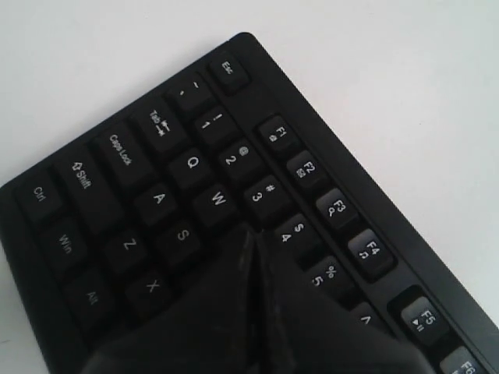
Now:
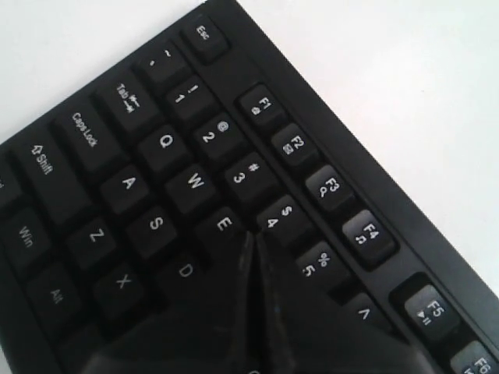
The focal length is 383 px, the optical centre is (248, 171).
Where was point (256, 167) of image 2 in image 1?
[272, 188]
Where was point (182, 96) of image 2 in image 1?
[207, 123]
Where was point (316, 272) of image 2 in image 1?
[324, 282]
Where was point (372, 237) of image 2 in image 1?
[373, 253]
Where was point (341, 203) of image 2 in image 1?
[347, 222]
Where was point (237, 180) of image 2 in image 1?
[255, 199]
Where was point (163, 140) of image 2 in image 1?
[190, 161]
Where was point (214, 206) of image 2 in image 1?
[235, 221]
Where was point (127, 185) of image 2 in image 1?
[157, 200]
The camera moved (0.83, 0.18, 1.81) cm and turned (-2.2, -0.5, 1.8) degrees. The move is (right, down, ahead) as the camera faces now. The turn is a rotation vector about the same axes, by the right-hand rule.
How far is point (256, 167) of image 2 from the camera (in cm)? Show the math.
Match in image 1: (272, 188)
Lens distortion: small
With the camera's turn undone = (272, 188) rotated by (2.2, 0.5, -1.8) degrees = (276, 172)
Disparity in x = 276 - 256 = 20 px
Pixels from centre = 276 - 248 = 28 px
Depth = (focal length * move right - pixels from centre * move ahead) / disparity = (383 * 0.83 - 28 * 1.81) / 20 = (317.89 - 50.68) / 20 = 267.21 / 20 = 13.4 cm
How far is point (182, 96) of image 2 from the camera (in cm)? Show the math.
Match in image 1: (207, 123)
Lens distortion: small
With the camera's turn undone = (207, 123) rotated by (2.2, 0.5, -1.8) degrees = (208, 109)
Disparity in x = 208 - 182 = 26 px
Pixels from centre = 208 - 248 = -40 px
Depth = (focal length * move right - pixels from centre * move ahead) / disparity = (383 * 0.83 - (-40) * 1.81) / 26 = (317.89 - (-72.4)) / 26 = 390.29 / 26 = 15.0 cm
